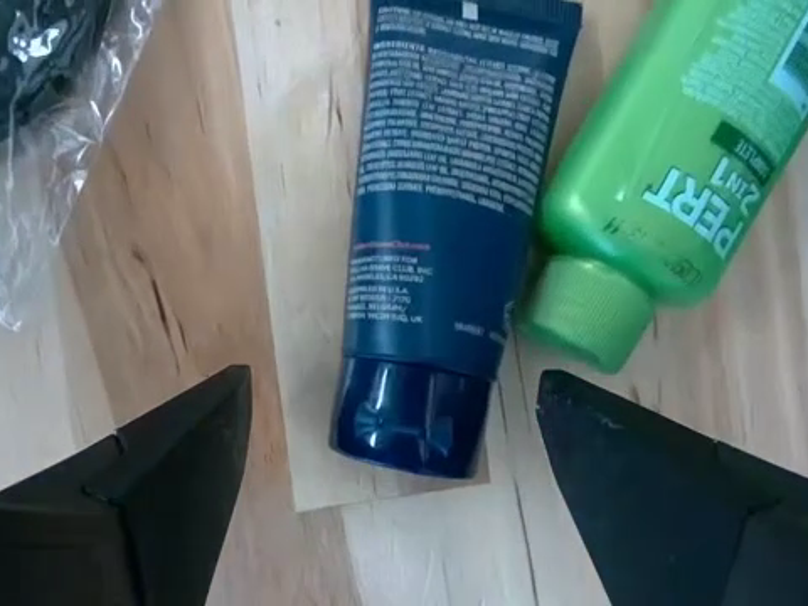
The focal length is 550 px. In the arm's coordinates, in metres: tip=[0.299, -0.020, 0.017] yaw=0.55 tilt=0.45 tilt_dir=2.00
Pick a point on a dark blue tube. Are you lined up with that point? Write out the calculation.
Dark blue tube: pixel (445, 253)
Spot straight below the gripper: (397, 402)
Error right in the image ≈ 0.006 m
Error up in the image ≈ 0.027 m
Image right, in the arm's axes = (cos(yaw), sin(yaw)) = (cos(0.55), sin(0.55)) = (0.853, 0.523)
Image up, in the arm's axes = (-sin(yaw), cos(yaw)) = (-0.523, 0.853)
Move = error right · image right + error up · image up = 0.006 · (0.853, 0.523) + 0.027 · (-0.523, 0.853) = (-0.009, 0.026) m
New position = tip + move = (0.299, -0.020) + (-0.009, 0.026) = (0.290, 0.006) m
Distance to move = √((-0.009)² + 0.026²) = 0.028 m
Lined up (within 0.02 m)? 0.028 ≥ 0.02, so no
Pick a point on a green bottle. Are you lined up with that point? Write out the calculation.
Green bottle: pixel (696, 160)
Spot straight below the gripper: (397, 402)
Error right in the image ≈ 0.050 m
Error up in the image ≈ 0.043 m
Image right, in the arm's axes = (cos(yaw), sin(yaw)) = (cos(0.55), sin(0.55)) = (0.853, 0.523)
Image up, in the arm's axes = (-sin(yaw), cos(yaw)) = (-0.523, 0.853)
Move = error right · image right + error up · image up = 0.050 · (0.853, 0.523) + 0.043 · (-0.523, 0.853) = (0.020, 0.063) m
New position = tip + move = (0.299, -0.020) + (0.020, 0.063) = (0.319, 0.043) m
Distance to move = √(0.020² + 0.063²) = 0.066 m
Lined up (within 0.02 m)? 0.066 ≥ 0.02, so no
